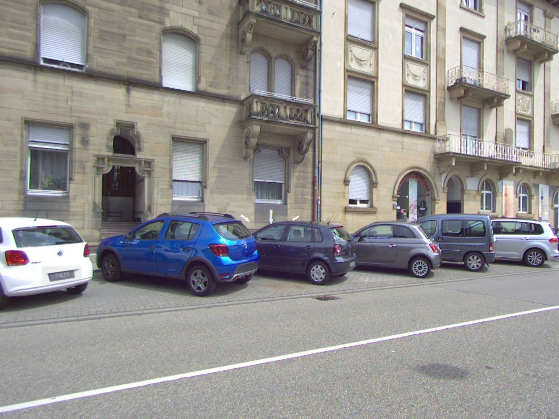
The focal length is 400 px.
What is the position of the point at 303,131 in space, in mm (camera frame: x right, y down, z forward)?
(936, -2914, 15480)

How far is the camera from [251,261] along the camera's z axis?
29.1ft

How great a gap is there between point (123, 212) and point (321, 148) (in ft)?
27.5

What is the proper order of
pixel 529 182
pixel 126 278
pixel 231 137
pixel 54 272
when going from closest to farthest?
pixel 54 272 → pixel 126 278 → pixel 231 137 → pixel 529 182

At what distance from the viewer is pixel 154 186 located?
13.7 m

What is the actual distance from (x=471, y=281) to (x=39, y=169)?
43.1 feet

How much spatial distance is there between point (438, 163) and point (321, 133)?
7.20 meters

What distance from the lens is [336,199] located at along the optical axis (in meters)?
17.2

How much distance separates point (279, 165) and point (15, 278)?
35.3 feet

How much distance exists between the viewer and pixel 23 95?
39.3 feet

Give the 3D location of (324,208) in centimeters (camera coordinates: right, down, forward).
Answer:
(193, -4, 1683)

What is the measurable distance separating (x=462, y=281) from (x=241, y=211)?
8.14 metres

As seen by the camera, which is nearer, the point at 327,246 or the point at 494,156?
the point at 327,246

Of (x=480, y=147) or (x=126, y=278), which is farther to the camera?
(x=480, y=147)

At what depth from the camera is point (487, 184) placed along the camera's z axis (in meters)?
22.7

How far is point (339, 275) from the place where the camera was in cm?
1049

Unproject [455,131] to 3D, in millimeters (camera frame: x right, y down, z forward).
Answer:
(9508, -4029, 20955)

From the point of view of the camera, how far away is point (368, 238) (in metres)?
11.6

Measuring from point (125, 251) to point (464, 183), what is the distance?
60.0ft

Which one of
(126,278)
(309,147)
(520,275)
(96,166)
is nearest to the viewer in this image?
(126,278)

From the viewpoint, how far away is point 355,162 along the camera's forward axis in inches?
696

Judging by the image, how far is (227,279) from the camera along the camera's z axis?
9.58 m

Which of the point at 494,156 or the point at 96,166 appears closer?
the point at 96,166
